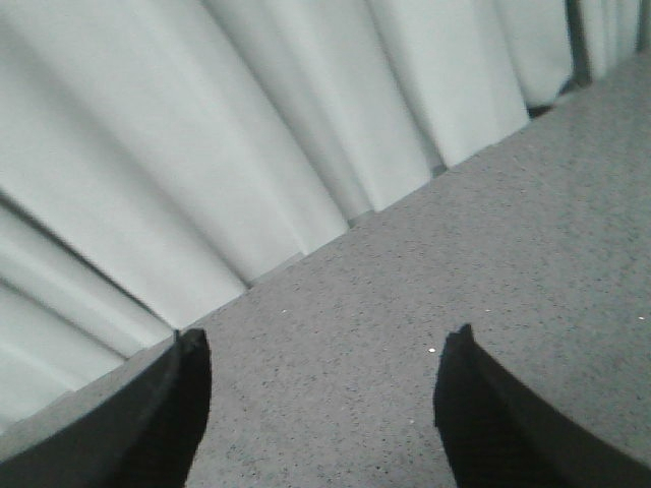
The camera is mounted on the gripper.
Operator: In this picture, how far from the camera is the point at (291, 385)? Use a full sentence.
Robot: The point at (291, 385) lies at roughly 540 mm from the camera.
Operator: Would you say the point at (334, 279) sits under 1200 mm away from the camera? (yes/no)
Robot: yes
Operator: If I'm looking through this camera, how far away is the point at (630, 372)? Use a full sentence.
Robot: The point at (630, 372) has a depth from the camera of 441 mm.
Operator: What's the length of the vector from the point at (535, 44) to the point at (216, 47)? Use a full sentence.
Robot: The estimated distance from the point at (216, 47) to the point at (535, 44) is 430 mm.
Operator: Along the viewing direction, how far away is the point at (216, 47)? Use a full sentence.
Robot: The distance from the camera to the point at (216, 47) is 441 mm.
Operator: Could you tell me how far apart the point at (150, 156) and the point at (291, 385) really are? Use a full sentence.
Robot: The straight-line distance between the point at (150, 156) and the point at (291, 385) is 285 mm.
